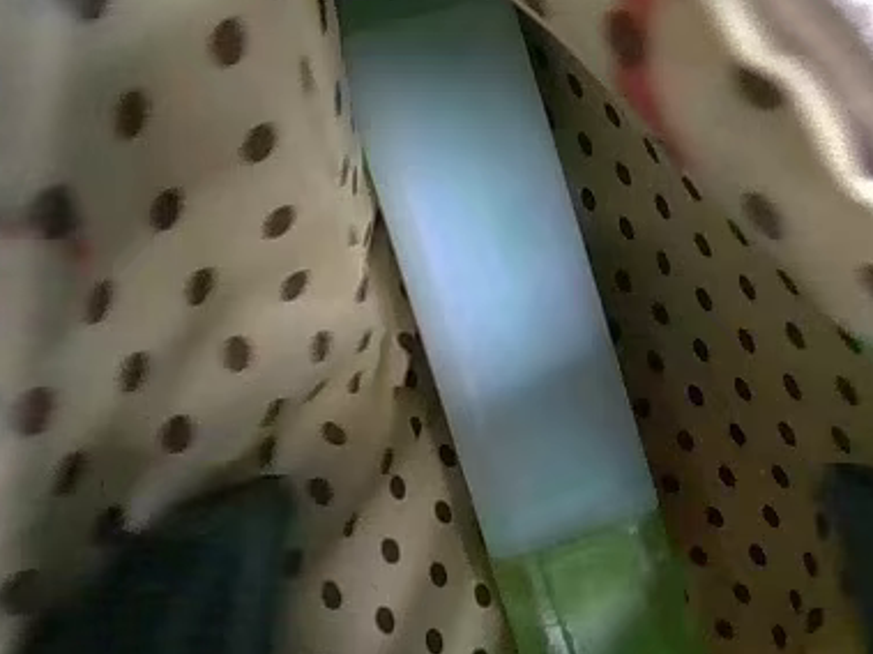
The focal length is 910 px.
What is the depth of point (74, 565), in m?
0.074
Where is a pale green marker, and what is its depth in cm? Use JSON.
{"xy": [487, 355], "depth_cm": 13.0}
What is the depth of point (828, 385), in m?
0.105
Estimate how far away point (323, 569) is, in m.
0.112
